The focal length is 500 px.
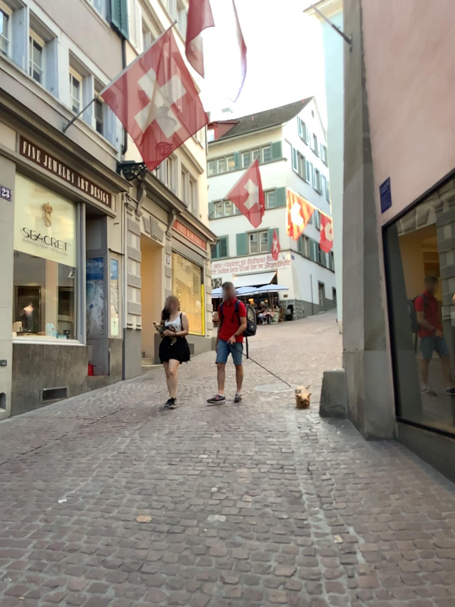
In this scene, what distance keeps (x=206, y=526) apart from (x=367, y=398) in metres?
2.42

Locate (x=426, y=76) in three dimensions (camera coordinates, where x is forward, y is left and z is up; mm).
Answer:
(3678, -1467, 1620)

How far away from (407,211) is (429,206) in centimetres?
18

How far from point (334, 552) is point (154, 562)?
0.92 m

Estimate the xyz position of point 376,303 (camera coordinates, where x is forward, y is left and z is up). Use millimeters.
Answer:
(4793, -1437, -63)

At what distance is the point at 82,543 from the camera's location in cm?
271

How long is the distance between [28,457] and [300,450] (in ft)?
7.68

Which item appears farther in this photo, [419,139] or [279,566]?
[419,139]

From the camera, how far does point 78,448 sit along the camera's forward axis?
178 inches

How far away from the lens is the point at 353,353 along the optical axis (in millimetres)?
4926

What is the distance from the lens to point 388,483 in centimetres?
347

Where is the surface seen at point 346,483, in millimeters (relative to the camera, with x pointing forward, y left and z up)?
(3504, -835, -1304)

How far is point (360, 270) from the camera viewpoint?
491 centimetres

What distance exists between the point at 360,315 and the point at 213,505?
242 cm

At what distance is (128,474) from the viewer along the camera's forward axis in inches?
149

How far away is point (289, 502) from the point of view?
3.22m

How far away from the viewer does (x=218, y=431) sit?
4996 mm

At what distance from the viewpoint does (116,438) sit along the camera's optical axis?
4785 mm

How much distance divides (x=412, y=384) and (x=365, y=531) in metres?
2.11
